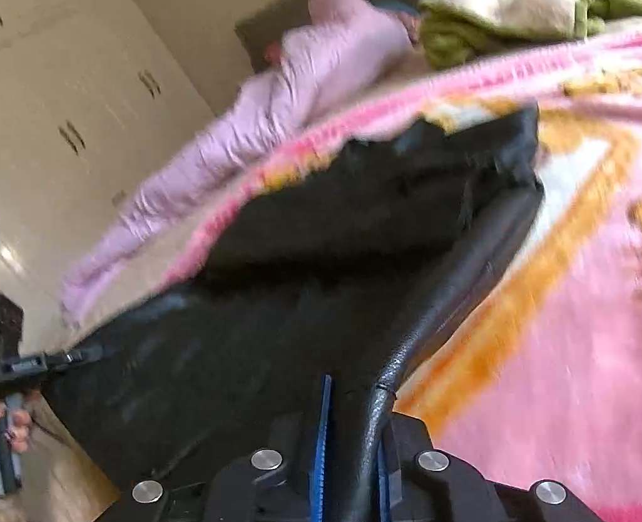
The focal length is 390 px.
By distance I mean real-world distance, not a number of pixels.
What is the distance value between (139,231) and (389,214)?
1.039 metres

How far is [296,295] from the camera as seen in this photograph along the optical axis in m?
0.386

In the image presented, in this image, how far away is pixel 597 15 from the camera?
0.675 metres

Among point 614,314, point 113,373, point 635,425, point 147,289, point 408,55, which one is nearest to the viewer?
point 635,425

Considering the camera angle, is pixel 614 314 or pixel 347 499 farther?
pixel 614 314

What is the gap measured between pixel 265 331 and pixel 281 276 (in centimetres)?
9.0

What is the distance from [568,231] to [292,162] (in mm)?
635

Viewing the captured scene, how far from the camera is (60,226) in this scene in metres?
1.983

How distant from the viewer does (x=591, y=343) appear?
184 millimetres

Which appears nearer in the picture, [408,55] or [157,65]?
[408,55]

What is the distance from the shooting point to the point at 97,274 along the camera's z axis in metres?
1.160

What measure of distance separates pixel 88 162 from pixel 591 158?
265.9 cm

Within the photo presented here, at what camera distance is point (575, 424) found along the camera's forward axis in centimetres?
15.9

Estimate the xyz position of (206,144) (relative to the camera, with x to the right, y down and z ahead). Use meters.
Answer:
(-0.342, -0.349, 1.079)

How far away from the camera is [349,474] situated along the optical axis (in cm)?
7.8

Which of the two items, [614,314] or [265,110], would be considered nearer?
[614,314]

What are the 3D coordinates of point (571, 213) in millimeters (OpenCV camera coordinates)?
(208, -44, 271)

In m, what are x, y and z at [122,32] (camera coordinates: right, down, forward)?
(-1.591, -1.833, 2.358)

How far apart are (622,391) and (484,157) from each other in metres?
0.240

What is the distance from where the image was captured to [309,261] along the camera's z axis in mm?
404

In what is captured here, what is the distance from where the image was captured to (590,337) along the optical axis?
18.8cm

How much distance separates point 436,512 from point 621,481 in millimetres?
147

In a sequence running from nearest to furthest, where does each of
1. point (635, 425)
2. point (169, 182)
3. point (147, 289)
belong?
point (635, 425) < point (147, 289) < point (169, 182)
